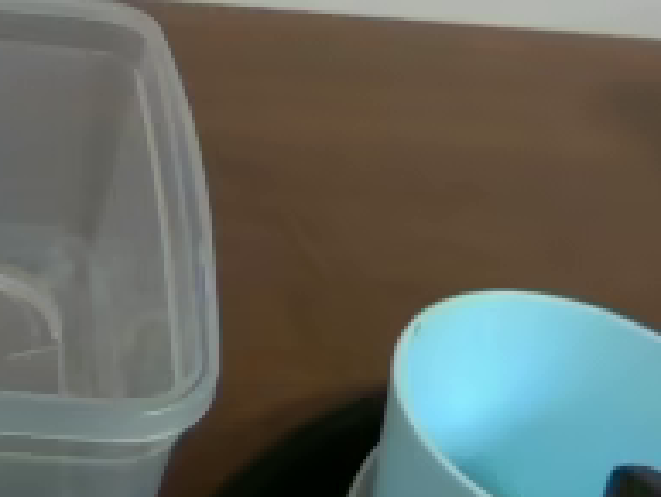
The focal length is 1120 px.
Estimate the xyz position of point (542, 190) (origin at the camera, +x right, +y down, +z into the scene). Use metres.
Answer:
(0.092, -0.028, 0.540)

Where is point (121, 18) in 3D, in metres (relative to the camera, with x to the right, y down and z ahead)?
(-0.064, -0.071, 0.336)

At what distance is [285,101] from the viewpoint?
1.821 feet

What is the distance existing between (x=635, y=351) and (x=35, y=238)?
20.0 centimetres

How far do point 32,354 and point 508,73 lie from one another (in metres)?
0.365

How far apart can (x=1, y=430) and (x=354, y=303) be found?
24.5 centimetres

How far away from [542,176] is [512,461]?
0.889 ft

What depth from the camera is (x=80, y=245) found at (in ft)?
1.262

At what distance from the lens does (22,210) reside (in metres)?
0.377

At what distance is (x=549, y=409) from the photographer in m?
0.291

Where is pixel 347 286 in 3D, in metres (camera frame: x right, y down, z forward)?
(0.005, 0.014, 0.441)

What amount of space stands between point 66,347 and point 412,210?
0.188 m

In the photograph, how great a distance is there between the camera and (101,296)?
371 millimetres

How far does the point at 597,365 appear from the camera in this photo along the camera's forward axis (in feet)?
0.938

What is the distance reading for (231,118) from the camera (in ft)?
1.738

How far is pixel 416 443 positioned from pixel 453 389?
45 mm

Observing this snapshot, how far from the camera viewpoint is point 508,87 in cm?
62.6

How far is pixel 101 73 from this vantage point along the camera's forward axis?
345 millimetres
